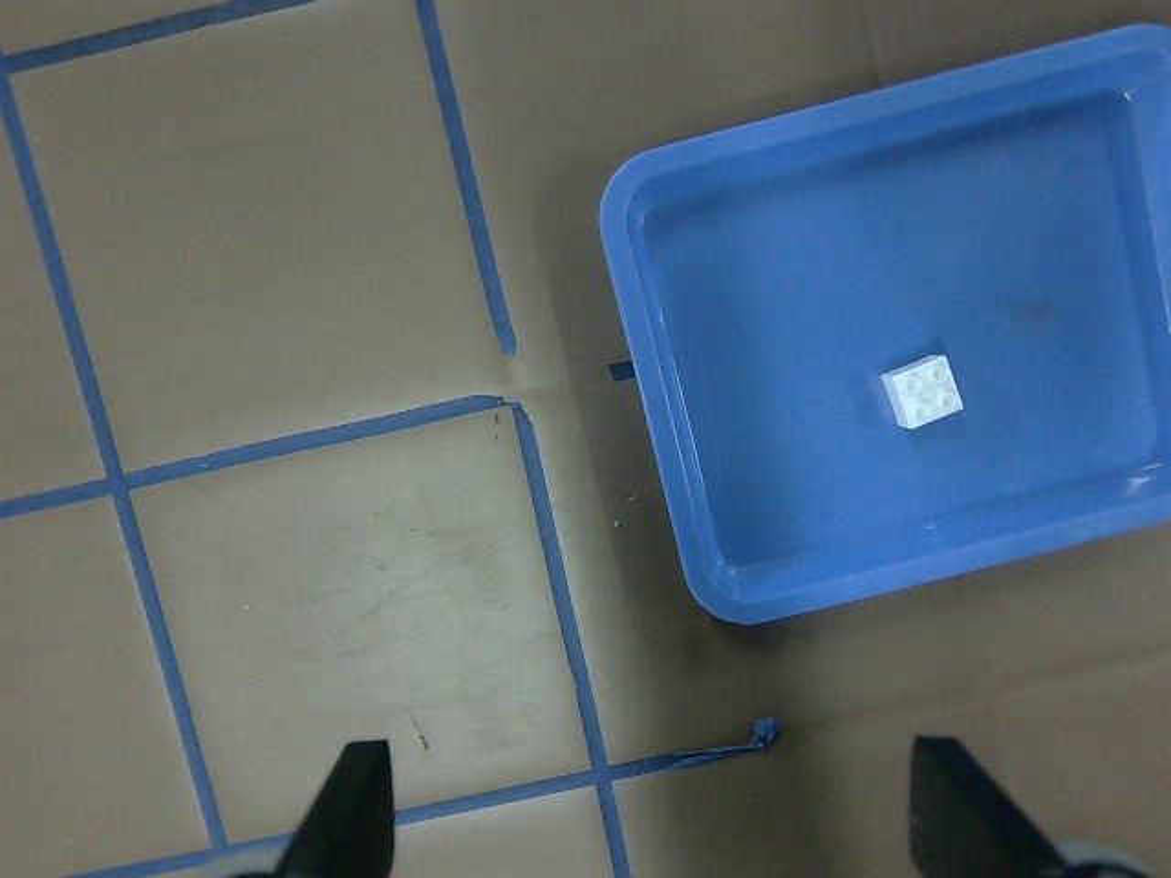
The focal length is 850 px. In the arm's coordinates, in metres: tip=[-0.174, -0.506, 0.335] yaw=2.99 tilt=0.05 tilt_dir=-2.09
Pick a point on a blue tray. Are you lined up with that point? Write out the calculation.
Blue tray: pixel (970, 214)
Going straight down, the gripper lands at: (606, 498)
Offset right in the picture ~ 0.212 m
Offset up in the picture ~ 0.161 m
Picture right, in the arm's axes = (cos(yaw), sin(yaw)) = (cos(2.99), sin(2.99)) = (-0.989, 0.151)
Picture up, in the arm's axes = (-sin(yaw), cos(yaw)) = (-0.151, -0.989)
Move = offset right * picture right + offset up * picture up = 0.212 * (-0.989, 0.151) + 0.161 * (-0.151, -0.989) = (-0.234, -0.127) m
New position = tip + move = (-0.174, -0.506) + (-0.234, -0.127) = (-0.408, -0.633) m
Length of the move = sqrt((-0.234)**2 + (-0.127)**2) = 0.266 m
Lined up (within 0.02 m)? 0.266 >= 0.02, so no
